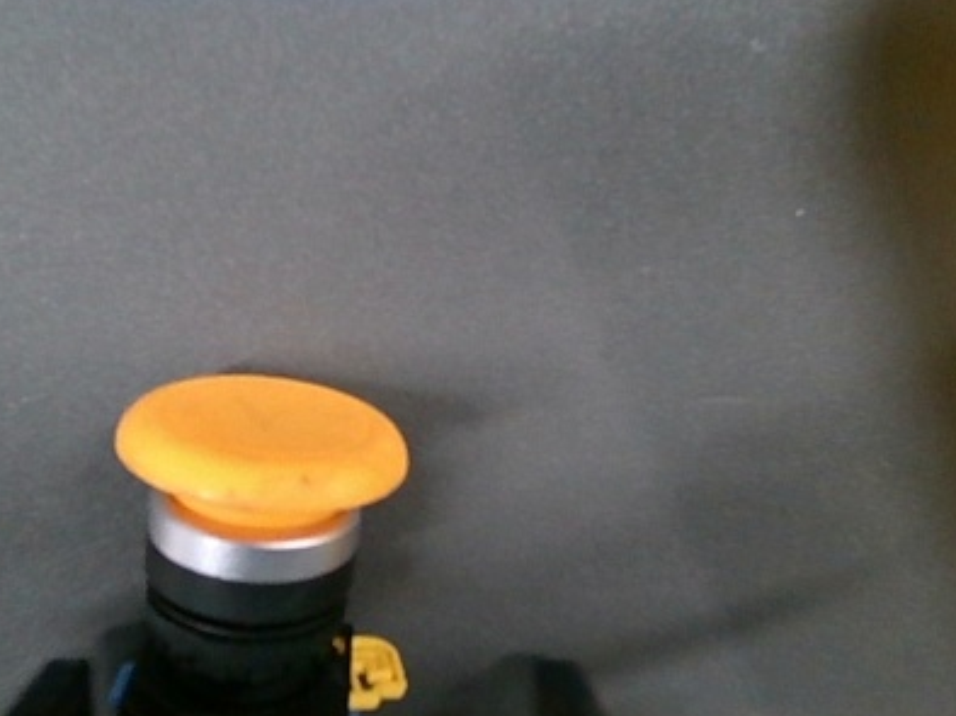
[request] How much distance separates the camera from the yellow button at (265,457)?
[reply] 0.122 metres
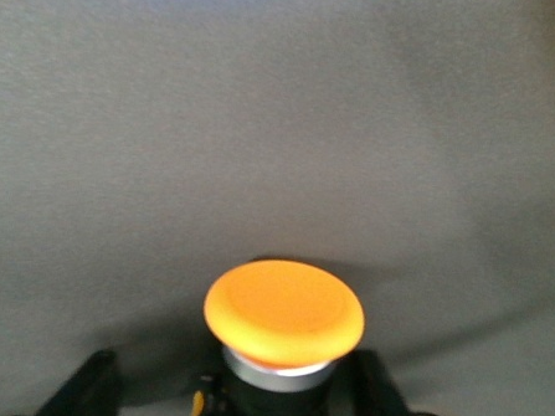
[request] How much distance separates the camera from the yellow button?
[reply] 0.119 metres
